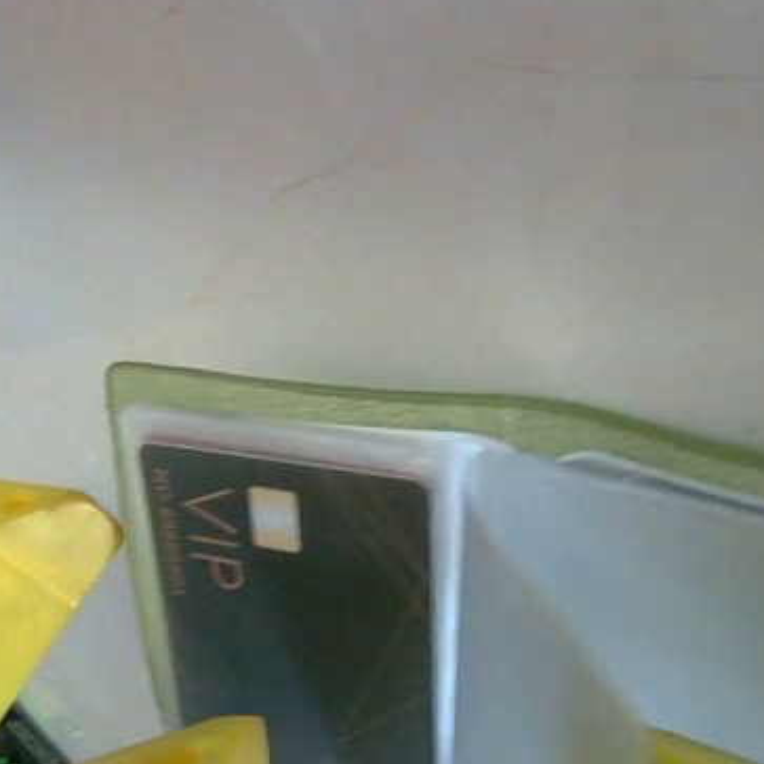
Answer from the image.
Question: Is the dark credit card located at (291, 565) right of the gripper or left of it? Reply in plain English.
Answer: Aligning the TCP with the dark credit card requires a shift to the left.

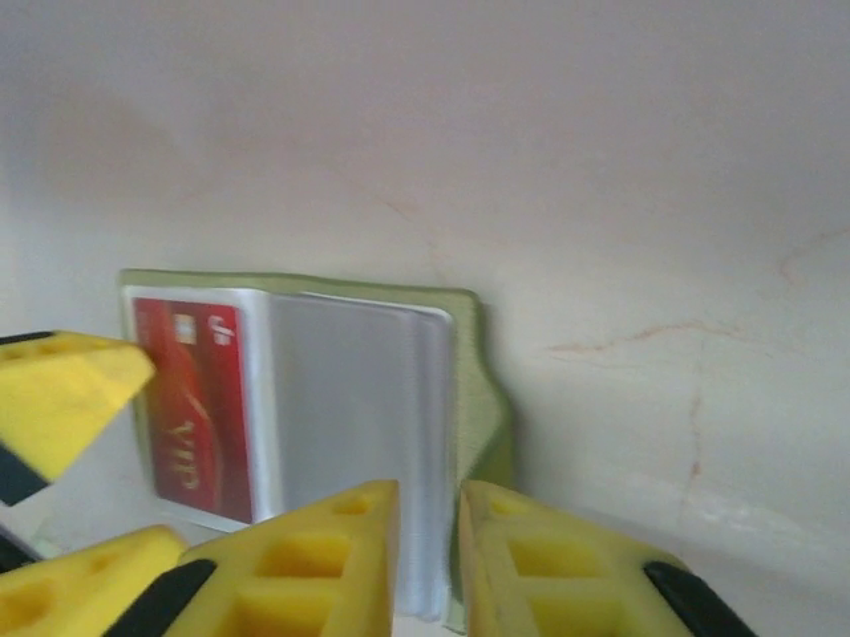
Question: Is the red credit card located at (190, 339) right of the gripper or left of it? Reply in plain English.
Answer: Aligning the TCP with the red credit card requires a shift to the left.

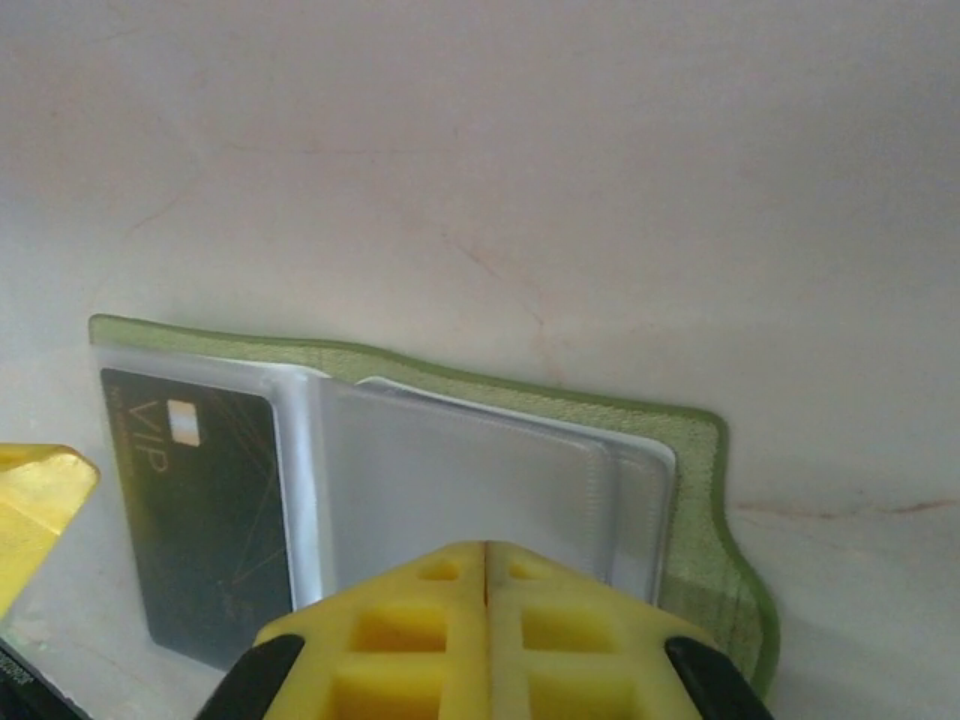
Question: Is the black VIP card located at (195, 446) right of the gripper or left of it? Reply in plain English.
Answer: Aligning the TCP with the black VIP card located at (195, 446) requires a shift to the left.

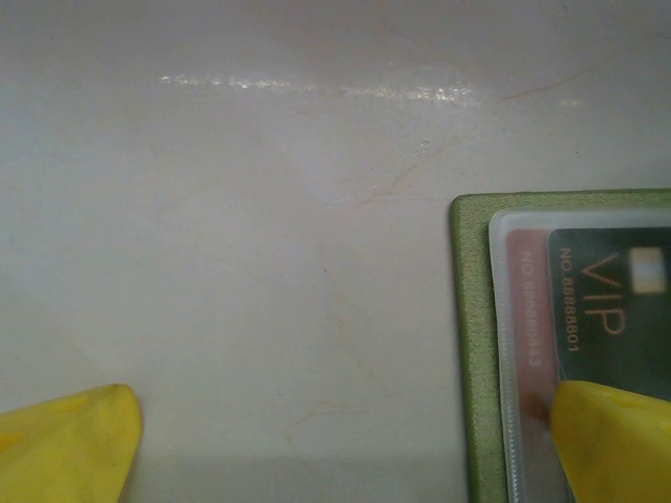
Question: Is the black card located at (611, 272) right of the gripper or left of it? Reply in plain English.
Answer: Aligning the TCP with the black card requires a shift to the right.

